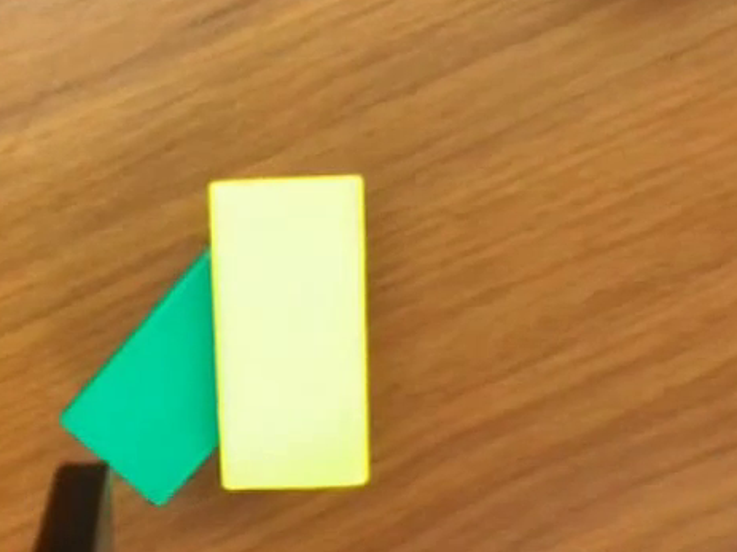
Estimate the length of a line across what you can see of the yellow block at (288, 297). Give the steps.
Actual size ≈ 6.1 cm
Edge pixels: (285, 178), (295, 488)
Size in pixels = √((295 − 285)² + (488 − 178)²) = 310 px
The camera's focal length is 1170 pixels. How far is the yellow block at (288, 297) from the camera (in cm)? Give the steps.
Depth = focal length × actual size / size in pixels = 1170 × 6.1 / 310 = 23.0 cm
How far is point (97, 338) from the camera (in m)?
0.272
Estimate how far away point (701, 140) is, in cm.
25.6
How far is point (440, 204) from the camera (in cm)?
26.2
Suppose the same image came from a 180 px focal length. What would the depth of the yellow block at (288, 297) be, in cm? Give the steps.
Depth = focal length × actual size / size in pixels = 180 × 6.1 / 310 = 3.5 cm
